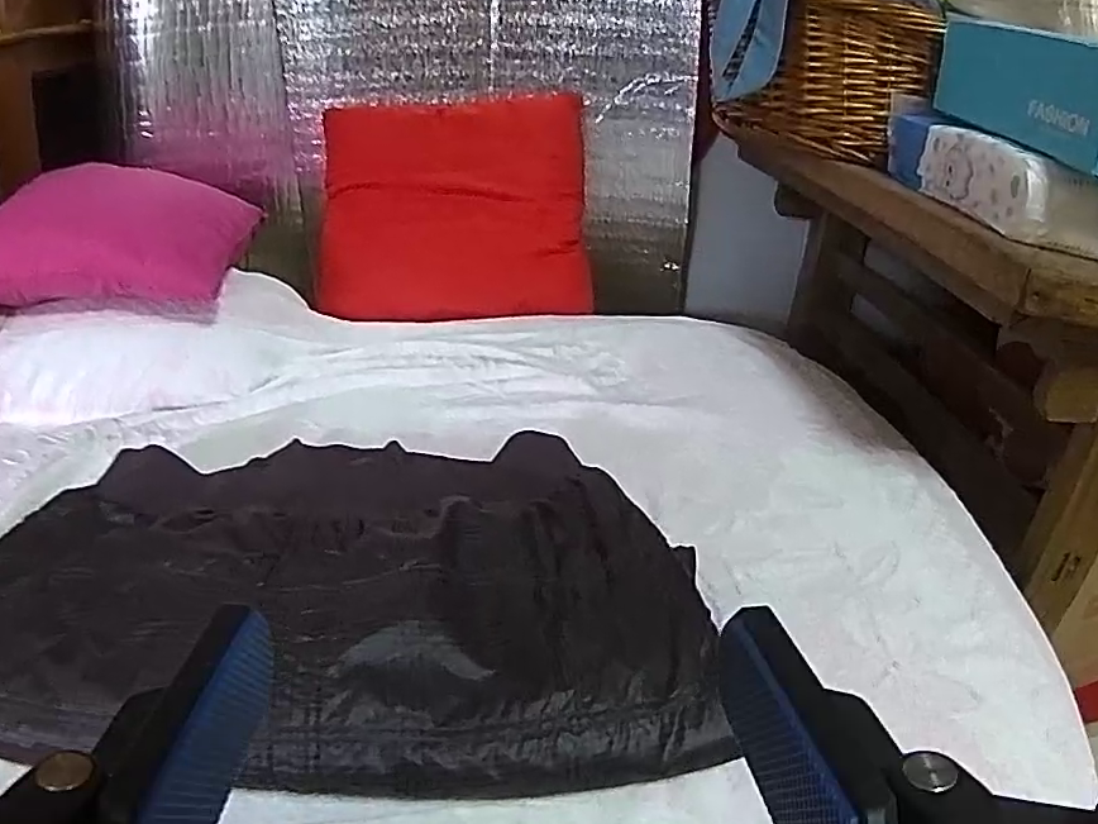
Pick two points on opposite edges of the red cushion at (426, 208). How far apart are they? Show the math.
Physical size ≈ 38.8 cm
Edge pixels: (324, 213), (583, 202)
Size in the image = √((583 − 324)² + (213 − 202)²) = 259 px
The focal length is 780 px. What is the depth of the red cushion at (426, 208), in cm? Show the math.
Depth = focal length × physical size ÷ size in the image = 780 × 38.8 ÷ 259 = 116.8 cm
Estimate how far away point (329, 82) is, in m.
1.168
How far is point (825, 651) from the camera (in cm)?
48.4
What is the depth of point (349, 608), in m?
0.440
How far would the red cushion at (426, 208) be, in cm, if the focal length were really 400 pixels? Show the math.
Depth = focal length × physical size ÷ size in the image = 400 × 38.8 ÷ 259 = 59.9 cm
